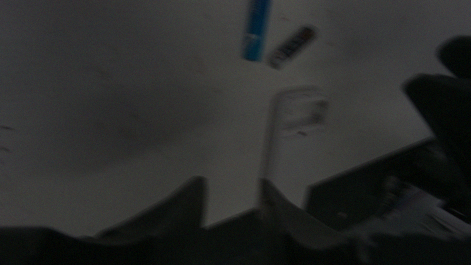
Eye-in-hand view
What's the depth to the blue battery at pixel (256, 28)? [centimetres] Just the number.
16.9
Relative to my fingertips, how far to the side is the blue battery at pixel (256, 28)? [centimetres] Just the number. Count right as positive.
1.4
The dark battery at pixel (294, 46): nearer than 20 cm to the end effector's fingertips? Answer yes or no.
yes
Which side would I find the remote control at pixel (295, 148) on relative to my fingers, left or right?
right
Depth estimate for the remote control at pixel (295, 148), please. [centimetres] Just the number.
23.4
